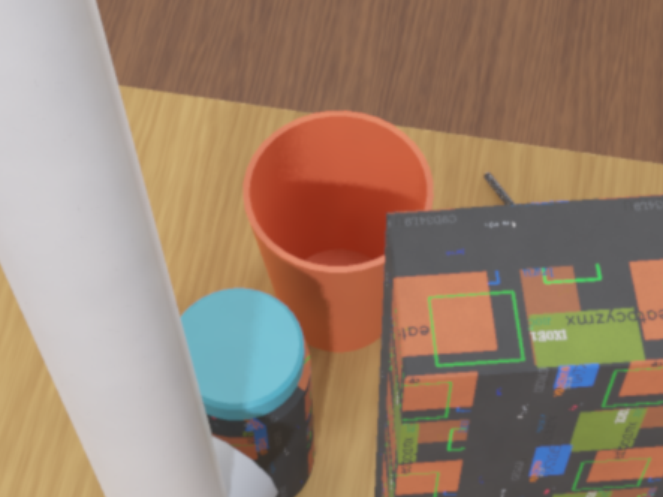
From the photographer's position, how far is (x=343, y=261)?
0.81m

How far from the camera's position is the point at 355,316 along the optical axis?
742 mm

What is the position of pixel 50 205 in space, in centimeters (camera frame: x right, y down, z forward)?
(-7.0, -1.1, 37.1)

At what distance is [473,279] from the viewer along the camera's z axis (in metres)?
0.47

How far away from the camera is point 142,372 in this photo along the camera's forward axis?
1.505ft

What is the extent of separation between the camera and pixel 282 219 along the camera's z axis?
770 mm

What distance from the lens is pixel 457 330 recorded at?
1.498ft

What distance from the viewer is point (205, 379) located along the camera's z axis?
640 mm

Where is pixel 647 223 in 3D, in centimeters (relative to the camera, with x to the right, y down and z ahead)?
(9.9, -0.8, 47.5)

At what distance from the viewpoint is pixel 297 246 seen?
0.80m

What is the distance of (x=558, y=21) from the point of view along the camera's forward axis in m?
1.80

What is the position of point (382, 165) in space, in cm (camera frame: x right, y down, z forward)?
(2.5, -4.2, 74.9)
